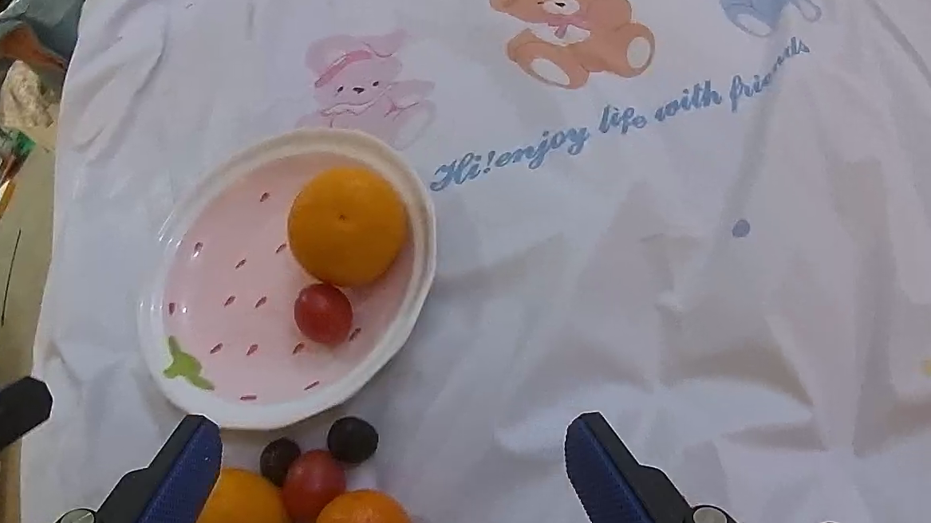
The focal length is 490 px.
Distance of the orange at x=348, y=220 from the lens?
24.6 cm

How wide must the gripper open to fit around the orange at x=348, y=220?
6.3 cm

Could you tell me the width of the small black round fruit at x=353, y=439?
2.4 cm

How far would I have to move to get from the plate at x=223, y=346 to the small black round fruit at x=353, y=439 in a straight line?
11.4 cm

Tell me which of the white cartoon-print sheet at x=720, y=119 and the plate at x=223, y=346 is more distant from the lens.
the plate

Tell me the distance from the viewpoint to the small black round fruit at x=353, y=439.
22.9 cm

